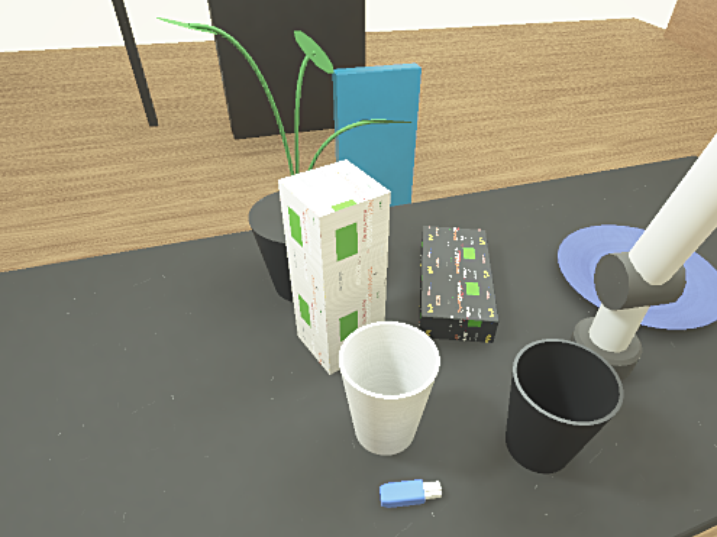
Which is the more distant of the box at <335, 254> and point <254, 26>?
Point <254, 26>

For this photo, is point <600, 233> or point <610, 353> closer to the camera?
Point <610, 353>

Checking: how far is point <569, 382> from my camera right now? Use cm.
43.5 centimetres

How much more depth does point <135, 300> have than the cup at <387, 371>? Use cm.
15.0 centimetres

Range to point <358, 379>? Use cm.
45.0 centimetres

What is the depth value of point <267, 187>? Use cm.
252.6 centimetres

